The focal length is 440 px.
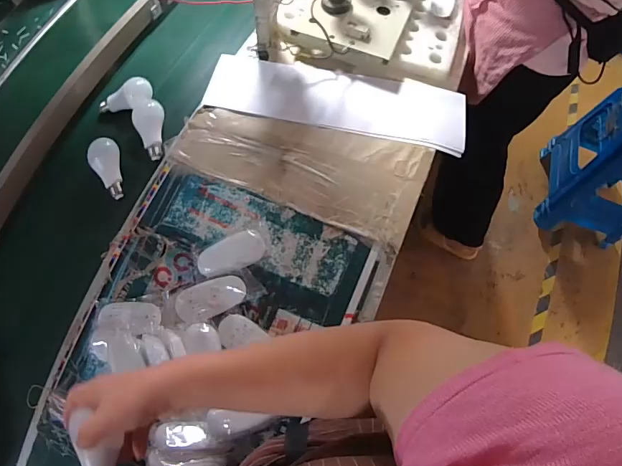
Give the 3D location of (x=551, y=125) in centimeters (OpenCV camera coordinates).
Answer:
(102.9, -45.3, 166.1)

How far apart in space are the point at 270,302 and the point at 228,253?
0.321ft

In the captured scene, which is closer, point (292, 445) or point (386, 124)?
point (292, 445)

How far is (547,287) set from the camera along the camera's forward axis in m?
1.431

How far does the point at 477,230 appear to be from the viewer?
138.6 centimetres

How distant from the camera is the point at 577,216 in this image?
1403mm

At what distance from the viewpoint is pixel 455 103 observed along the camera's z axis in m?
0.783

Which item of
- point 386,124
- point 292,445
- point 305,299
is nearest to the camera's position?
point 292,445

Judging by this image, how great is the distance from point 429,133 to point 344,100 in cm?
16.6

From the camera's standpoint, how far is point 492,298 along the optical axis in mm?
1428

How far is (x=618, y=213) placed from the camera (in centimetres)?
135.8

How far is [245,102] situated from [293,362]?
0.560m

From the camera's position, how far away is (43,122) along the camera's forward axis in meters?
0.661

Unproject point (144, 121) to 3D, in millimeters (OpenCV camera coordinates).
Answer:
(-293, -185, 714)

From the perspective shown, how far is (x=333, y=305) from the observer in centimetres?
65.0

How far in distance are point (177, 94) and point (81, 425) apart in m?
0.605

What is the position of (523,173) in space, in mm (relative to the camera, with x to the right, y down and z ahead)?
(823, -225, 1574)

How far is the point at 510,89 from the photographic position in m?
1.205

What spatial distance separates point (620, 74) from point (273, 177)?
2.194m

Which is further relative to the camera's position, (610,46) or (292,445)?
(610,46)

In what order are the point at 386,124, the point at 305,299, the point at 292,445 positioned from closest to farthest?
the point at 292,445, the point at 305,299, the point at 386,124

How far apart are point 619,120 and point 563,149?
0.313 m

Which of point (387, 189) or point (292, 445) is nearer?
point (292, 445)
